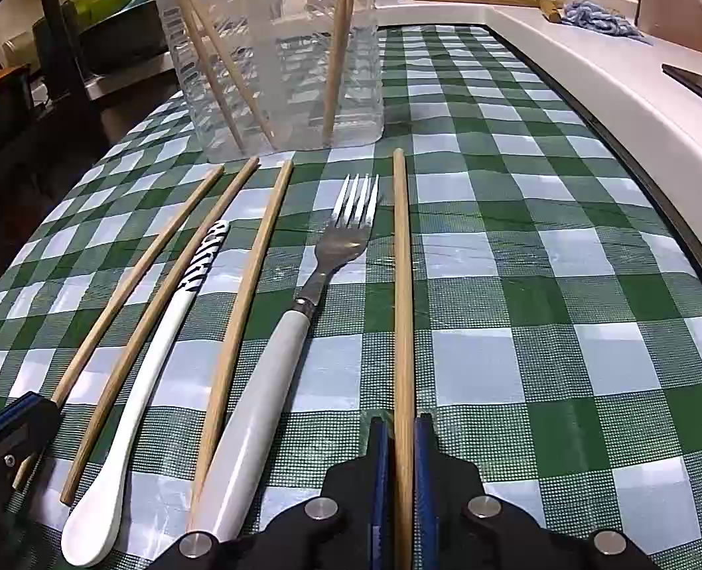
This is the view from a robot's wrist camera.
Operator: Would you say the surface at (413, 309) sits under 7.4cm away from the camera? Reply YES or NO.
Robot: NO
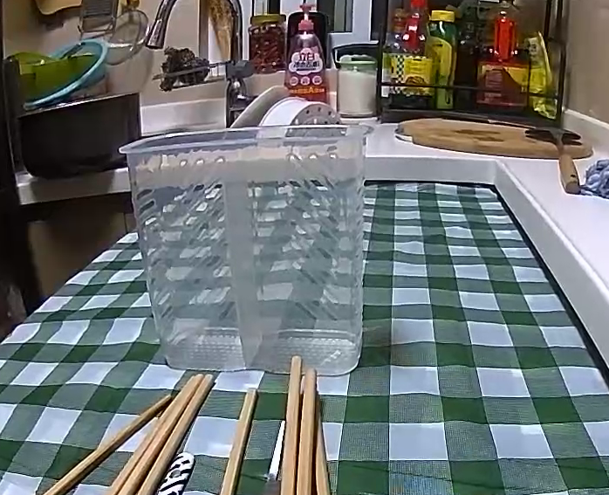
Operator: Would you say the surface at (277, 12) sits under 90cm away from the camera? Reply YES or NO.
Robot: NO
